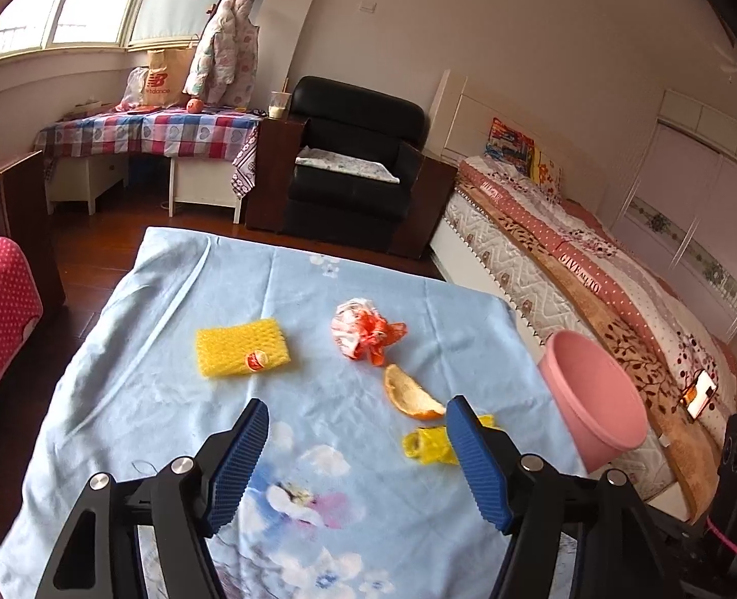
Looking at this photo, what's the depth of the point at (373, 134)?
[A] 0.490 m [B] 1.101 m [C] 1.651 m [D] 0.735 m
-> C
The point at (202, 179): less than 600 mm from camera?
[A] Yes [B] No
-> B
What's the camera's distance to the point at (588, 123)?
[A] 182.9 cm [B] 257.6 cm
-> A
